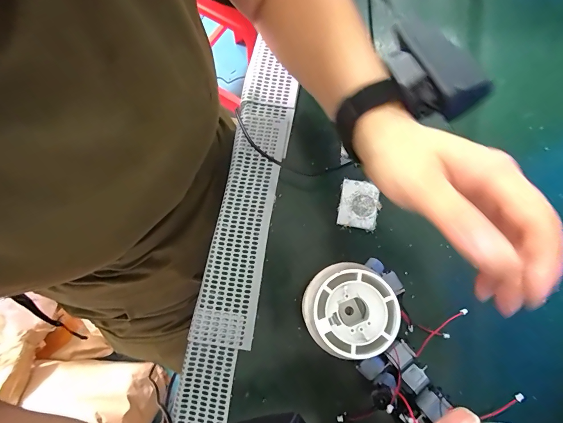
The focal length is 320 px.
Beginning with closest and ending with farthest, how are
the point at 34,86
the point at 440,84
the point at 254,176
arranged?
the point at 34,86 < the point at 440,84 < the point at 254,176

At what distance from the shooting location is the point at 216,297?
11.41 inches

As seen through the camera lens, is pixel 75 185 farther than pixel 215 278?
No

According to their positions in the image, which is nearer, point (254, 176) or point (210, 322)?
point (210, 322)

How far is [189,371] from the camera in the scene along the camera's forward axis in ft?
0.899

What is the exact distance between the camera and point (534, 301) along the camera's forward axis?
0.504ft

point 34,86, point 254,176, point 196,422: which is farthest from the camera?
point 254,176

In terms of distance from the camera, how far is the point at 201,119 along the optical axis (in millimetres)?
242

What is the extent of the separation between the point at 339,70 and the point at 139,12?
131 mm

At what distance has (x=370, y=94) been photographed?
211mm

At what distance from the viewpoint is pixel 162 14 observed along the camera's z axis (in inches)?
7.51

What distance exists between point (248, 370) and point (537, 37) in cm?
46.5

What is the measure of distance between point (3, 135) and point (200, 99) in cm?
11.9

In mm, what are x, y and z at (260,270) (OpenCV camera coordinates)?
(-20, 55, 298)

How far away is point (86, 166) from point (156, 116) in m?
0.053

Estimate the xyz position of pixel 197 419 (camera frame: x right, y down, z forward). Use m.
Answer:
(-0.070, 0.172, 0.266)

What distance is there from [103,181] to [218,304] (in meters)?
0.146

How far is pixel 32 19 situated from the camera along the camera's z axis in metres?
0.146

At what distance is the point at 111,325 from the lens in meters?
0.433

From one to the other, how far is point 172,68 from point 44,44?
6.9 cm

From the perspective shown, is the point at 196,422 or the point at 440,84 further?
the point at 196,422

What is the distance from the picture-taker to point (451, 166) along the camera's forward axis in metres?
0.164

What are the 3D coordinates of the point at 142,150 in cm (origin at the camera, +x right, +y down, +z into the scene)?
(-9.1, -4.0, 21.0)
